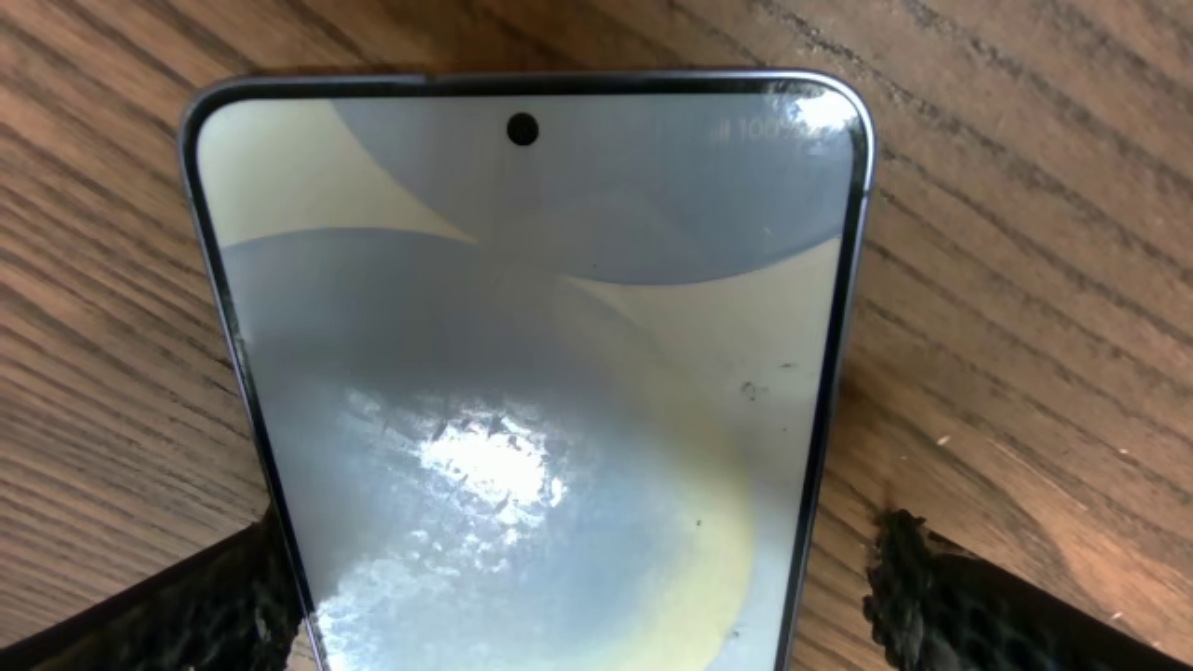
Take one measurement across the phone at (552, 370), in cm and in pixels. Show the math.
True size ≈ 8.3 cm
Opposite edges: (235, 370), (837, 370)
Apparent size = 837 - 235 = 602 px
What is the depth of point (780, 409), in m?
0.086
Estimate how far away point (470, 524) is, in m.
0.091
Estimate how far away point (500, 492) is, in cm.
8.9
